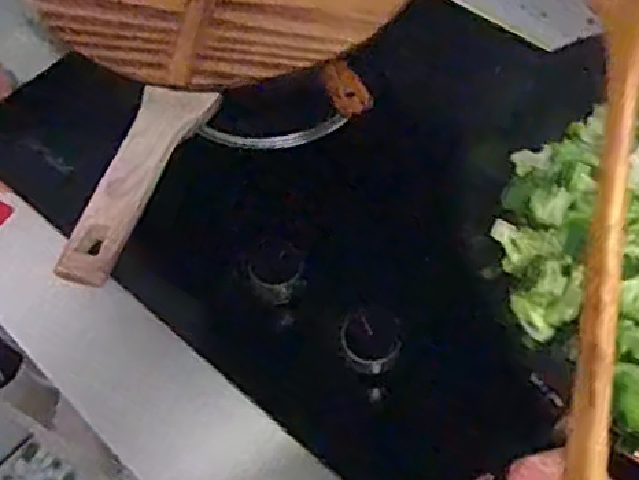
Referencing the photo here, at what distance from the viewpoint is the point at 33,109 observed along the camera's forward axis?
0.843m

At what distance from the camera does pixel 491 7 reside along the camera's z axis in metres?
0.937

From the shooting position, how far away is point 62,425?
5.294 feet

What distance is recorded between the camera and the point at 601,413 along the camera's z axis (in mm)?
326

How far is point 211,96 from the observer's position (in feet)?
1.811
